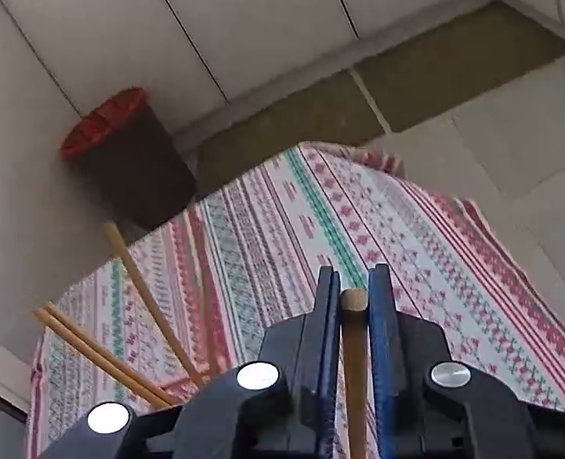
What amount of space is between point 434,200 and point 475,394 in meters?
0.447

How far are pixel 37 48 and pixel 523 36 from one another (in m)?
1.285

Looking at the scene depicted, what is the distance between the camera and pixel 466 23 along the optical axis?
117.0cm

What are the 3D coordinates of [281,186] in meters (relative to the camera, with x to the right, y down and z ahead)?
(-0.001, -0.056, 0.625)

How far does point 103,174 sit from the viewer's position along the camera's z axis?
110.5 cm

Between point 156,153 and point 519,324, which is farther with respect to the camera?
point 156,153

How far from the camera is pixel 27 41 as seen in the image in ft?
3.653

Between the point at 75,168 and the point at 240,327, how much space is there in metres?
0.865

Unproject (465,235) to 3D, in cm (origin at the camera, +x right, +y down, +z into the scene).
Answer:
(17.6, 0.8, 44.6)

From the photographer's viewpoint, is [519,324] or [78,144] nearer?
[519,324]

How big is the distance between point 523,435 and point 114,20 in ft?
4.210

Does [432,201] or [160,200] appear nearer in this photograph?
[432,201]

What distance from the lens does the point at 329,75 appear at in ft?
4.258

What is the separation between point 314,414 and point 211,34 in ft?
4.035

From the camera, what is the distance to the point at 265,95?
1318 millimetres

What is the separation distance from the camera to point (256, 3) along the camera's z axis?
112.9cm

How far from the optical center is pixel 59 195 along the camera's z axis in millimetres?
1059

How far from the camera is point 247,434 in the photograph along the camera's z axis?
0.249 ft

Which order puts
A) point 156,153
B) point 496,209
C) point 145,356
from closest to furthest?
point 145,356
point 496,209
point 156,153

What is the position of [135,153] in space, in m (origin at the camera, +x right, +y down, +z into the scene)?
(-0.350, -0.168, 1.092)

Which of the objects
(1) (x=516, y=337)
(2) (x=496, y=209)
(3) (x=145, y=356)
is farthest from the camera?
(2) (x=496, y=209)

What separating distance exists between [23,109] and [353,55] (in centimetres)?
88.7

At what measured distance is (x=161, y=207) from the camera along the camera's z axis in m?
1.200
